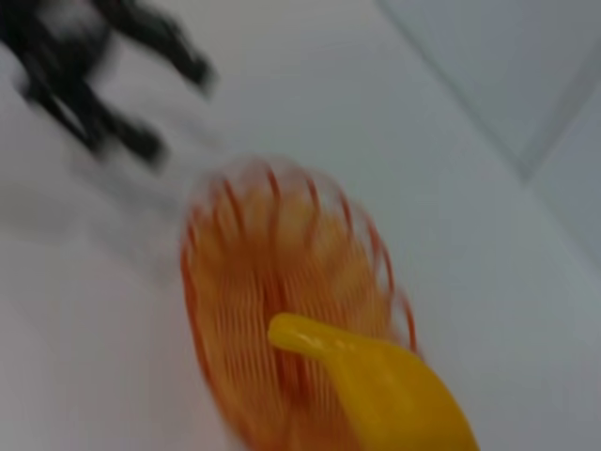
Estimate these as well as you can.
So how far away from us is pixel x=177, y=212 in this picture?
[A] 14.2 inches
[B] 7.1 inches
A
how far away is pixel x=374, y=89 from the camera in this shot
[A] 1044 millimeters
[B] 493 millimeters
B
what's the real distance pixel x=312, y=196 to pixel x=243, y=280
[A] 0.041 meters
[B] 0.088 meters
B
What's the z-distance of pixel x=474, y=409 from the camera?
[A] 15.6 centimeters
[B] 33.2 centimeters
B
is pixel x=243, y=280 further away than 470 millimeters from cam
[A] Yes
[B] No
B
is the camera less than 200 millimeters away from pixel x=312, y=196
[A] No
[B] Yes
A
